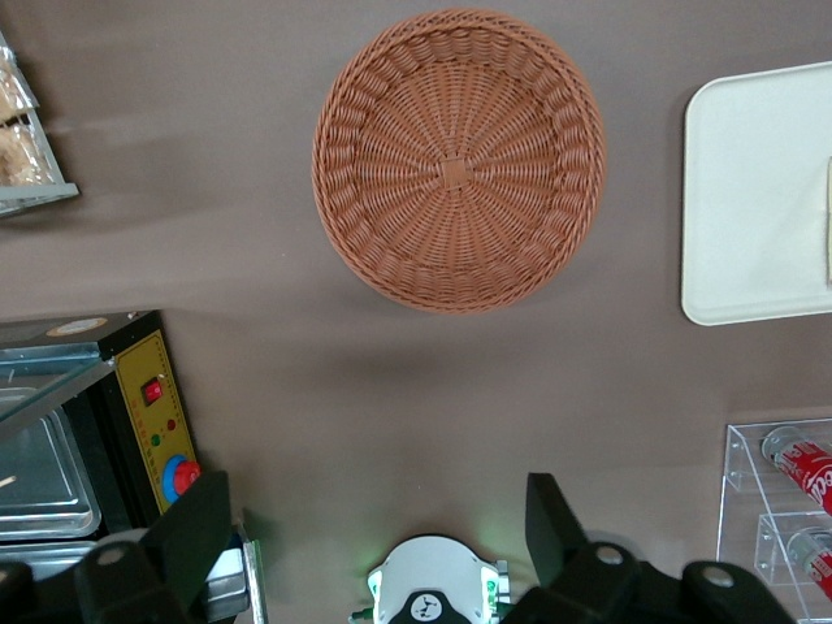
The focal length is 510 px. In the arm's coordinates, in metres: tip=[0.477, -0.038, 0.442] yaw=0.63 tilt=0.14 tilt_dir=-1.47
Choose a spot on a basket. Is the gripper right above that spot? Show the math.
Basket: pixel (458, 159)
Where the gripper would land: (432, 257)
Offset right in the picture ~ 0.029 m
Offset up in the picture ~ 0.108 m
Picture right, in the arm's axes = (cos(yaw), sin(yaw)) = (cos(0.63), sin(0.63)) = (0.808, 0.589)
Picture up, in the arm's axes = (-sin(yaw), cos(yaw)) = (-0.589, 0.808)
Move = offset right * picture right + offset up * picture up = 0.029 * (0.808, 0.589) + 0.108 * (-0.589, 0.808) = (-0.040, 0.104) m
Target = tip + move = (0.477, -0.038) + (-0.040, 0.104) = (0.437, 0.066) m
Length of the move = sqrt((-0.040)**2 + 0.104**2) = 0.111 m
Lined up (within 0.02 m)? 0.111 >= 0.02, so no
